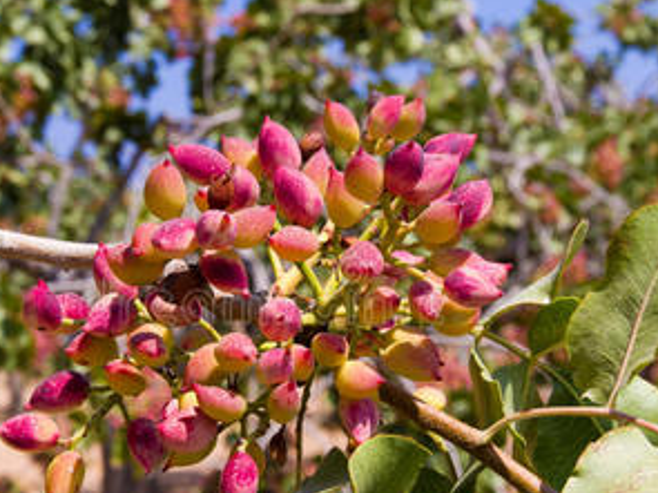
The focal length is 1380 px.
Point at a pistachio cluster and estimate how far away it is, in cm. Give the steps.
Location: (284, 333)
Edges: (12, 445), (485, 181)
Size in the image = √((485 − 12)² + (445 − 181)²) = 542 px
Actual size ≈ 15.5 cm
Distance = focal length × actual size / size in the image = 1380 × 15.5 / 542 = 39.5 cm
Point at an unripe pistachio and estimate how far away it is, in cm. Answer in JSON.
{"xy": [239, 485], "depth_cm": 38.2}
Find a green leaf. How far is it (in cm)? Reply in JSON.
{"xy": [647, 295], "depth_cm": 39.5}
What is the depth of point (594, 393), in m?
0.404
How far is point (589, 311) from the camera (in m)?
0.398
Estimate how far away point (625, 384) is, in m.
0.404
